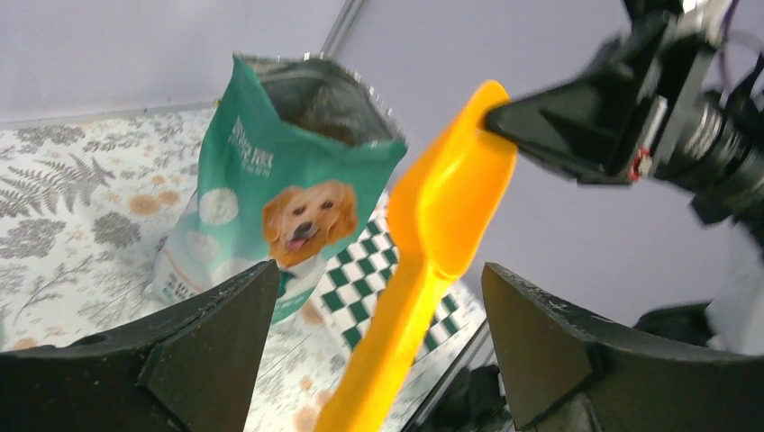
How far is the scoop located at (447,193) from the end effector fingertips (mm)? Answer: 81 mm.
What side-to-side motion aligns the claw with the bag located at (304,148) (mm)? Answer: 68 mm to the left.
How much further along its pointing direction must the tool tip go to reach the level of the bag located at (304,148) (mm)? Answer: 185 mm.
